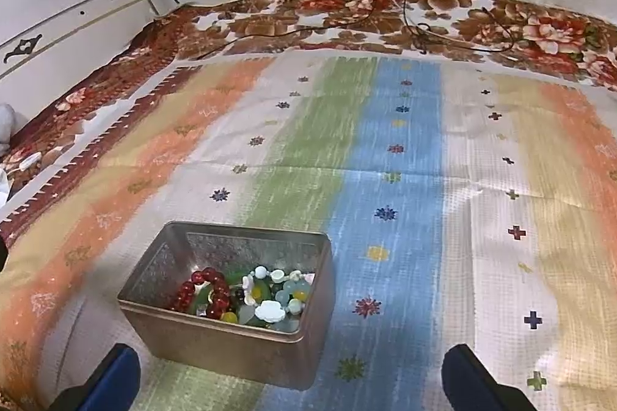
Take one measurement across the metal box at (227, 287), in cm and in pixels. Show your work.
Physical size ≈ 11.5 cm
Edge pixels: (210, 370), (241, 227)
Apparent size = sqrt((241 - 210)^2 + (370 - 227)^2) = 146 px
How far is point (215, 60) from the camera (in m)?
0.814
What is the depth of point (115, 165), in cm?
53.2
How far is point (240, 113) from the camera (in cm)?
58.2
